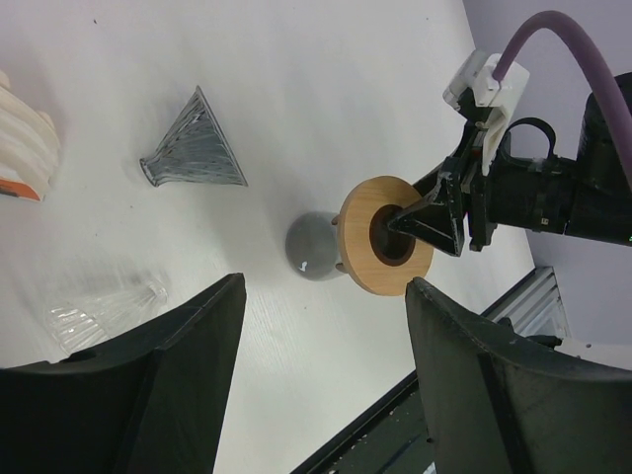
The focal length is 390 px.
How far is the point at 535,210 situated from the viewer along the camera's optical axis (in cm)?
29.1

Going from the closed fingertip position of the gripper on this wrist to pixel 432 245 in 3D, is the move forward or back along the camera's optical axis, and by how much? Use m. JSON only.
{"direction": "forward", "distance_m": 0.223}

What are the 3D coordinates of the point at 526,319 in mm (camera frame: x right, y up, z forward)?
(419, -167, 780)

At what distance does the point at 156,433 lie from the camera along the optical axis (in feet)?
0.247

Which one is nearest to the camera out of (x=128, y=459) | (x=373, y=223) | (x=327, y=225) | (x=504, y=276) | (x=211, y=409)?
(x=128, y=459)

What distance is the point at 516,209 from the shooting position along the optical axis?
0.298m

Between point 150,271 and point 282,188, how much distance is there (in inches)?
7.25

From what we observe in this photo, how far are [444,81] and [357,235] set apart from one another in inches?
18.66

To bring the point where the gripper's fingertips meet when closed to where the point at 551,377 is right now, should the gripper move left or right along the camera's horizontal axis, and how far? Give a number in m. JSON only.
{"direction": "right", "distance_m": 0.032}

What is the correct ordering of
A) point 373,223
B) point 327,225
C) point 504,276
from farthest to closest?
1. point 504,276
2. point 327,225
3. point 373,223

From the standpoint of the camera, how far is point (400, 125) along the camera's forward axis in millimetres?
614

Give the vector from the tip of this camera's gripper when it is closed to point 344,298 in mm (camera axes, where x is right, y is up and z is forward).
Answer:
(30, -64, 375)

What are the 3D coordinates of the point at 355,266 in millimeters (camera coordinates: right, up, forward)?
(31, -26, 353)

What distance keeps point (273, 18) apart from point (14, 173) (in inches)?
14.10

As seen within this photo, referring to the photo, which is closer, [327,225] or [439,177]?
[439,177]

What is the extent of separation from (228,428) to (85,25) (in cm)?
44.0

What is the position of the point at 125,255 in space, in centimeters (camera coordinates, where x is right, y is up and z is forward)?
(-19.3, -1.7, 37.9)

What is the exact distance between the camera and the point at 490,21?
76.3cm

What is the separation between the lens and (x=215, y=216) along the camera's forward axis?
1.422 ft

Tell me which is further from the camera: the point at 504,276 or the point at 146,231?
the point at 504,276

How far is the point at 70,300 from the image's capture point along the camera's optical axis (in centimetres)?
34.9

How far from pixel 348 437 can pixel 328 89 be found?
47.7cm

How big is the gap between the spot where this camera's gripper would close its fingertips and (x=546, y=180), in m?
0.224

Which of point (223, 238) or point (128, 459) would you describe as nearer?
point (128, 459)

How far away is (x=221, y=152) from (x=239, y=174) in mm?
31

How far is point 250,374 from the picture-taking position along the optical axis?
441 millimetres

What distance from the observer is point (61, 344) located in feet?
1.125
